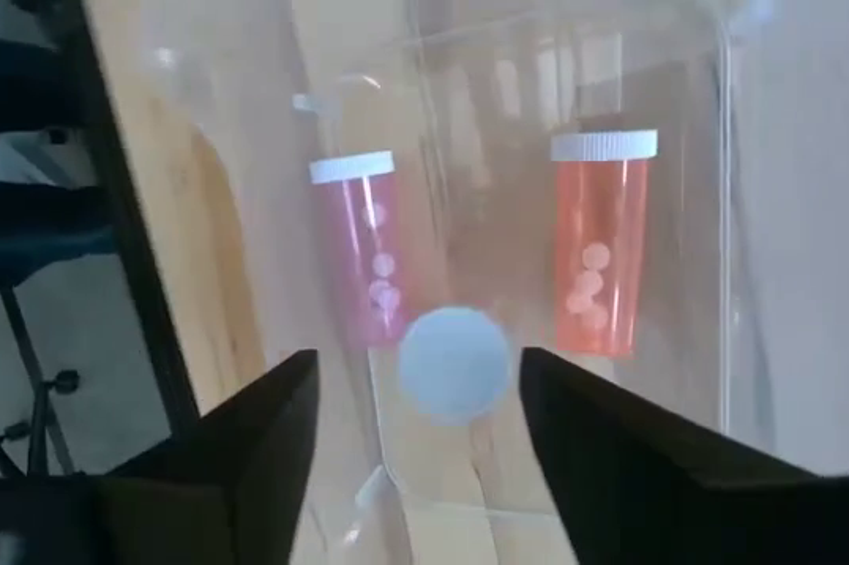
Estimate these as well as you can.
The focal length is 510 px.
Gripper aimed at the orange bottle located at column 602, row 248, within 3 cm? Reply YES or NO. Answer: NO
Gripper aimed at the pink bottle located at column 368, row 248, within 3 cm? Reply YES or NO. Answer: YES
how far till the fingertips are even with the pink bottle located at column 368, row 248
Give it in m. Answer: Around 0.086 m to go.
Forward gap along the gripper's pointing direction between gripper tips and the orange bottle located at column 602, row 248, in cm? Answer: About 5.8 cm, forward only.
